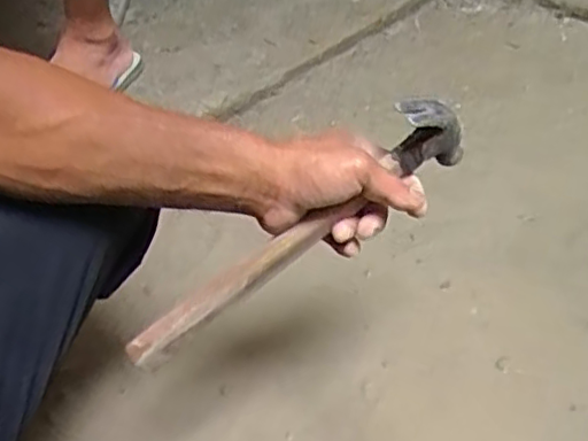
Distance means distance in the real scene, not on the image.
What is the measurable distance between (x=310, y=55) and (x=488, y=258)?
526mm

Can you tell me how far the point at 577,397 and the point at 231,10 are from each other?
3.189ft

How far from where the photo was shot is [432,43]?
4.342ft

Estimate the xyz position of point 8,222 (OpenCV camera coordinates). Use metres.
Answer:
(-0.208, 0.001, 0.528)

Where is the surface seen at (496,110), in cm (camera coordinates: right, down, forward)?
(32.5, -17.6, 113.7)

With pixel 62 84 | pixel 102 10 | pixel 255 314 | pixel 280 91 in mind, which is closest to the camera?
pixel 62 84

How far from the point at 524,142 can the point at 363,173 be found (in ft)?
2.044

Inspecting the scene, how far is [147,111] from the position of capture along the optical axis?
517 mm

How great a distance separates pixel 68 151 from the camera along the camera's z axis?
49.0 centimetres

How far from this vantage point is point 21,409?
1.672 ft

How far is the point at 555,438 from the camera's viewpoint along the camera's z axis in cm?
70.9

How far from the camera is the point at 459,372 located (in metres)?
0.772

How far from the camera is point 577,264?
872mm

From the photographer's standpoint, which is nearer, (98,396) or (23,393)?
(23,393)

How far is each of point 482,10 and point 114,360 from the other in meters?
0.988

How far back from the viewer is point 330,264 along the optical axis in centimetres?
92.7

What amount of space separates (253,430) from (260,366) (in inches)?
3.08

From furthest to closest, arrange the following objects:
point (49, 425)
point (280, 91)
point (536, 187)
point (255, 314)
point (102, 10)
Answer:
point (280, 91) → point (102, 10) → point (536, 187) → point (255, 314) → point (49, 425)

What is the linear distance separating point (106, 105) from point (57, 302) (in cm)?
15.1

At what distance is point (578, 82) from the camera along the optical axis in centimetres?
118.5

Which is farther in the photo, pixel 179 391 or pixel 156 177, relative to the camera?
pixel 179 391

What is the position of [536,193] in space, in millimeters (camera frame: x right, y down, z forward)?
(335, -37, 977)

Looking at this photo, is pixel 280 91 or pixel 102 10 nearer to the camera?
pixel 102 10
